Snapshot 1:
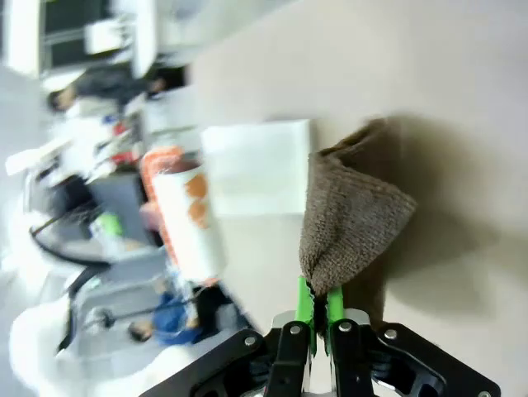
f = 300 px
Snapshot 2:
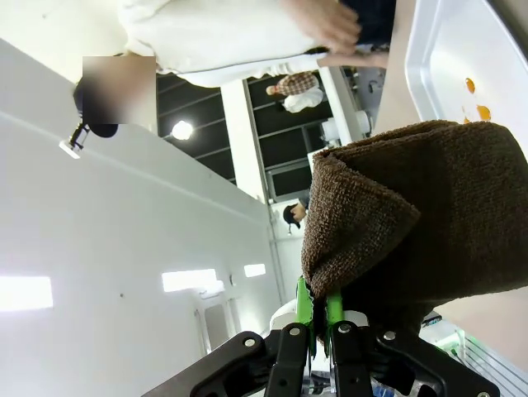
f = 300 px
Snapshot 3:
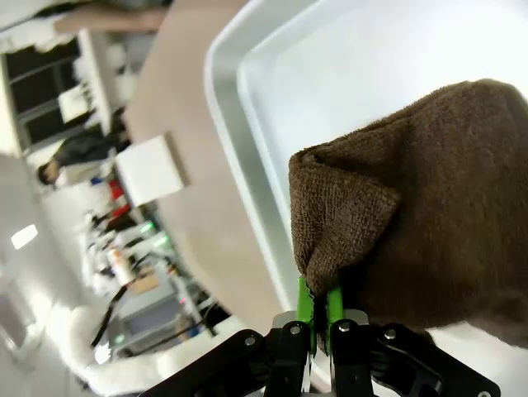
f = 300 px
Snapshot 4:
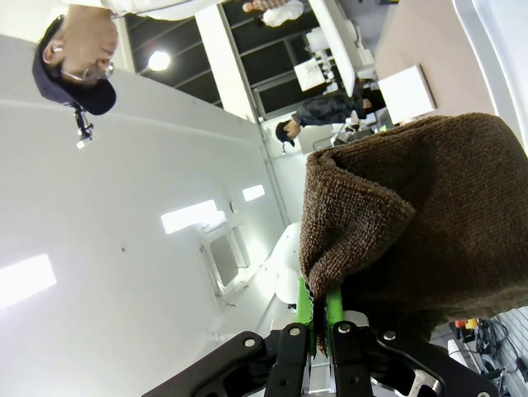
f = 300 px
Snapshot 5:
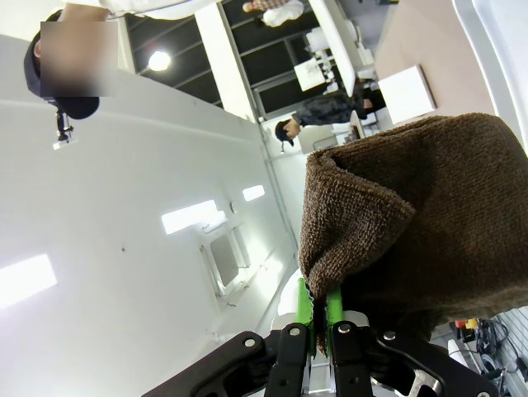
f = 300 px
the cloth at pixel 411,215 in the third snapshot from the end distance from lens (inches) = 4.4
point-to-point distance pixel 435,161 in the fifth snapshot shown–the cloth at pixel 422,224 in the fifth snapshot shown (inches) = 1.1
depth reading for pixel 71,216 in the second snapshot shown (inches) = 67.8
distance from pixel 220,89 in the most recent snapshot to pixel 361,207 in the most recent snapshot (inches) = 221.2
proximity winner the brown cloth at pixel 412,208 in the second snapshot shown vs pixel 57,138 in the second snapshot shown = brown cloth at pixel 412,208 in the second snapshot shown
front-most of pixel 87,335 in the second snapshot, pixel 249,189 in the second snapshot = pixel 87,335 in the second snapshot
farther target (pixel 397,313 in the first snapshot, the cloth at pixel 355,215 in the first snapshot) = pixel 397,313 in the first snapshot
